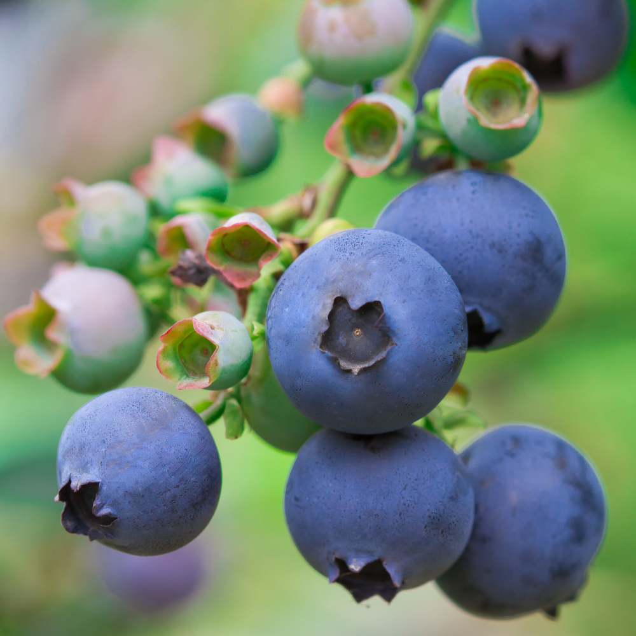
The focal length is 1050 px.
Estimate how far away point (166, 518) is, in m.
0.083
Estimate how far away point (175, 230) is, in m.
0.097
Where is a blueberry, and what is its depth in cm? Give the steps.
Pixel: (366, 332)
Endpoints: (352, 231), (379, 431)
Span in the image = sqrt((379 - 352)**2 + (431 - 231)**2) = 202 px
Actual span ~ 1.5 cm
Depth = focal length * actual span / span in the image = 1050 * 1.5 / 202 = 7.8 cm
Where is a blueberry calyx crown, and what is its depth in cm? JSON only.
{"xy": [356, 335], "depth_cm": 7.9}
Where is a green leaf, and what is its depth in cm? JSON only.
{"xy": [233, 420], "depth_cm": 8.9}
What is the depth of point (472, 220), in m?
0.091
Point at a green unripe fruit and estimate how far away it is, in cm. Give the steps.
Pixel: (97, 223)
Endpoints: (40, 219), (145, 227)
Span in the image = sqrt((145 - 40)**2 + (227 - 219)**2) = 105 px
Actual span ~ 1.1 cm
Depth = focal length * actual span / span in the image = 1050 * 1.1 / 105 = 11.0 cm
